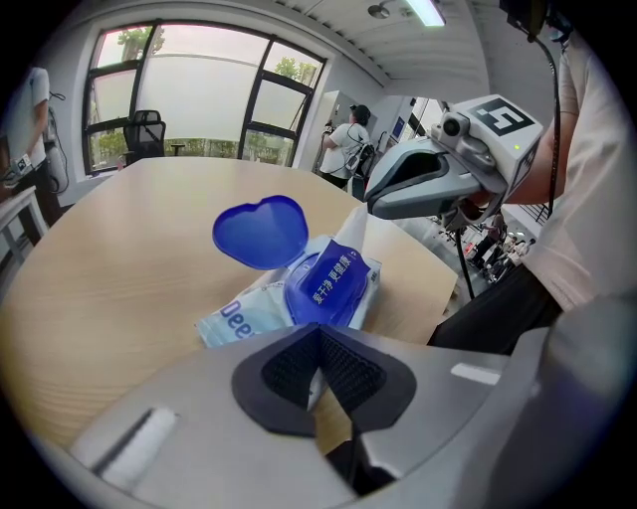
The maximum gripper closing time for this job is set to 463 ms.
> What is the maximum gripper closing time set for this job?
The maximum gripper closing time is set to 463 ms.
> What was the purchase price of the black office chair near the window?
The price of the chair cannot be determined from the photo.
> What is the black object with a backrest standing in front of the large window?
It is an office chair.
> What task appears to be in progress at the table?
Handling a wipes pack with grippers.
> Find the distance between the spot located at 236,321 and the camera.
Its depth is about 12.7 cm.
